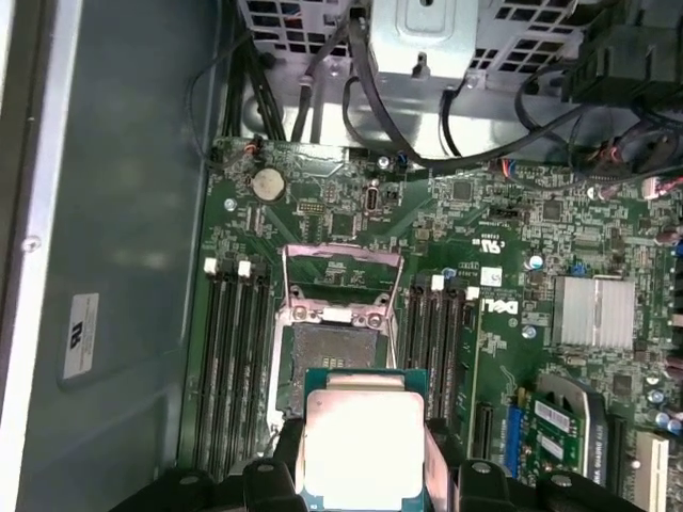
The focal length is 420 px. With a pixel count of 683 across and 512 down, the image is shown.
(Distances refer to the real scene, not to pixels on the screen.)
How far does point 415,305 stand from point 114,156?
18.1 cm

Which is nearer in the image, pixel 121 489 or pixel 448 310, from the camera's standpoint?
pixel 121 489

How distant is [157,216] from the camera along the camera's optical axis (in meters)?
0.211

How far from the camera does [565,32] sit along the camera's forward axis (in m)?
0.234

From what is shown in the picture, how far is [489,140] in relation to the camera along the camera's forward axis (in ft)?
0.939

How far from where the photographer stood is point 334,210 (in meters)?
0.271

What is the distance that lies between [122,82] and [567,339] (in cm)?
26.8

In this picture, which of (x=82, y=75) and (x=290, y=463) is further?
(x=82, y=75)

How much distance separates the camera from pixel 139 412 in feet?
0.698

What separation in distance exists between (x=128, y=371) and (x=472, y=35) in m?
0.222

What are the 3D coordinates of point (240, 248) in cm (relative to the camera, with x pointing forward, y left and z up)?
(26.9, 6.3, 0.9)

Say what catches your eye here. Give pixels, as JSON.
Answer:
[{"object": "open socket", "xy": [332, 361]}]

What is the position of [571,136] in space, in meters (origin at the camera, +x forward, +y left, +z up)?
(0.263, -0.145, 0.079)

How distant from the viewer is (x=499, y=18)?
228 millimetres

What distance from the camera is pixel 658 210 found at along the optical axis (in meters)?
0.270

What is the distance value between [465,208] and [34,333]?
0.233m

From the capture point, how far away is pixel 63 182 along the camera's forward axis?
0.456 ft

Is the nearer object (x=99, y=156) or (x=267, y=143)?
(x=99, y=156)
